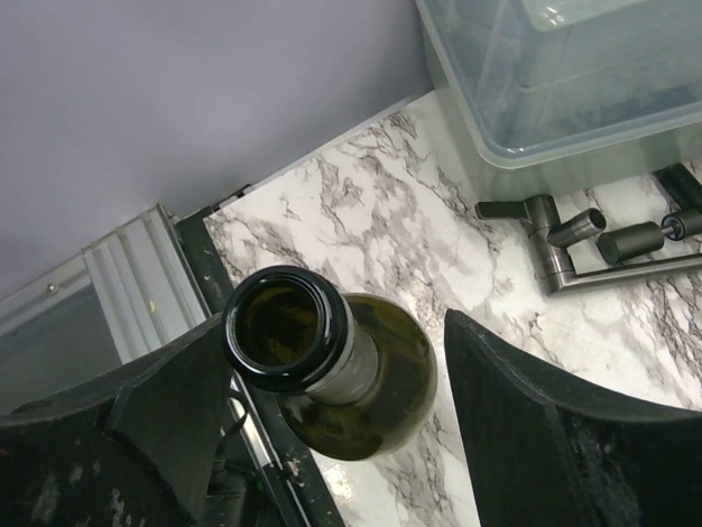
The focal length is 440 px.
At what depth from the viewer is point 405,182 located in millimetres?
425

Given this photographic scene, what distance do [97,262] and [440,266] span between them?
342 mm

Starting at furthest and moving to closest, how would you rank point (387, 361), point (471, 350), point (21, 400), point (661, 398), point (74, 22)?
point (21, 400) → point (661, 398) → point (74, 22) → point (387, 361) → point (471, 350)

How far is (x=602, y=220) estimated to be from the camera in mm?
329

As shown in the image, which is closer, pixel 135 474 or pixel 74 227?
pixel 135 474

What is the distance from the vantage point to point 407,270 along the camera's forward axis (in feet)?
1.30

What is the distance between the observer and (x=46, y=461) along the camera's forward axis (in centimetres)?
5.8

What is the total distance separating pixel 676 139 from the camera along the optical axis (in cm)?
32.2

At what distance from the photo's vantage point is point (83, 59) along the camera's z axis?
30.6 centimetres

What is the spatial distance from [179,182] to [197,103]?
0.09 m

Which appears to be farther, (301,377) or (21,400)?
(21,400)

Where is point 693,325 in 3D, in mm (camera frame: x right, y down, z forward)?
(273, 50, 343)

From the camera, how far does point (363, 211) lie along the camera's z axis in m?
0.42

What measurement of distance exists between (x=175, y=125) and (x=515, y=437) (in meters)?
0.39

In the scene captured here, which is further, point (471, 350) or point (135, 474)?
point (471, 350)

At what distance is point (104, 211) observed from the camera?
42.7 centimetres

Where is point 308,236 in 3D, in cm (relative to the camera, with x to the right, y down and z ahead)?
(-4.0, -2.6, 42.2)

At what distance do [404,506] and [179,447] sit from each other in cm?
28.5

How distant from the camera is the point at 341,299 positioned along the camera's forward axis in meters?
0.10

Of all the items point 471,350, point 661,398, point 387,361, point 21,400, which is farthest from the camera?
point 21,400

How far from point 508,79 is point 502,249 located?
0.17 metres

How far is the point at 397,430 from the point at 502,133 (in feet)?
0.66

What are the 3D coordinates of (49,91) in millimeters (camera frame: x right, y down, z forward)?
(-214, -123, 312)
